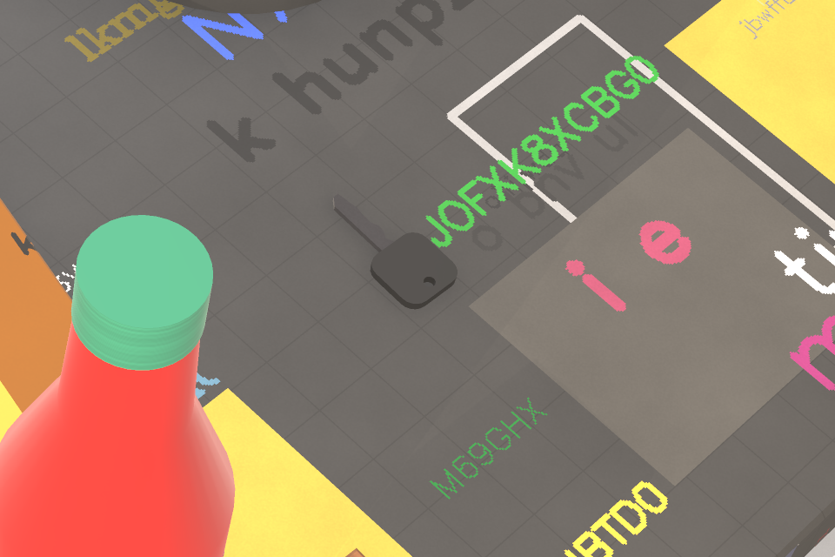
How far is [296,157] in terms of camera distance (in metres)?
0.936

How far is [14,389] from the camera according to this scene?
31.45 inches

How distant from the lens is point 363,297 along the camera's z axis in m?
0.908

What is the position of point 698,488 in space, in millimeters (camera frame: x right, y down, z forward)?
(88, 66, 888)

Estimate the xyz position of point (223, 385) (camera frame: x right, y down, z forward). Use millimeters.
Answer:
(-60, 33, 881)

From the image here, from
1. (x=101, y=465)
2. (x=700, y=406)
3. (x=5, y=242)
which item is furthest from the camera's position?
(x=700, y=406)

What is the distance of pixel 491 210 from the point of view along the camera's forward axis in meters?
0.937

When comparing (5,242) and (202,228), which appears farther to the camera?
(202,228)

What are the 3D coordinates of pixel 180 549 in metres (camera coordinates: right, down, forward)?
(-0.057, 0.065, 0.679)

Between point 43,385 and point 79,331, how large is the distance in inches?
7.04

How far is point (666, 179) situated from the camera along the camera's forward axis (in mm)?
956

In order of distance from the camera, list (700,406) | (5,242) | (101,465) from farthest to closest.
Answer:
(700,406) → (5,242) → (101,465)

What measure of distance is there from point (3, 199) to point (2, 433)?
137mm

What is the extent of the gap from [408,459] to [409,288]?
0.203ft

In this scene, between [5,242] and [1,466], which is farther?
[5,242]

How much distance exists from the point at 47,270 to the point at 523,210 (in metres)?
0.184

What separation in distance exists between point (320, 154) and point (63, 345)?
15.8 cm

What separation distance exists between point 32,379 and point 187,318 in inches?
7.72

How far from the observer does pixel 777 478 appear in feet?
2.936

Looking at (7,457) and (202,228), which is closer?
(7,457)

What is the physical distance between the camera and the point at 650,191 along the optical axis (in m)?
0.952

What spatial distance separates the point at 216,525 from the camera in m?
0.687

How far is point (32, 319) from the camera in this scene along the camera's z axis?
81.3 centimetres
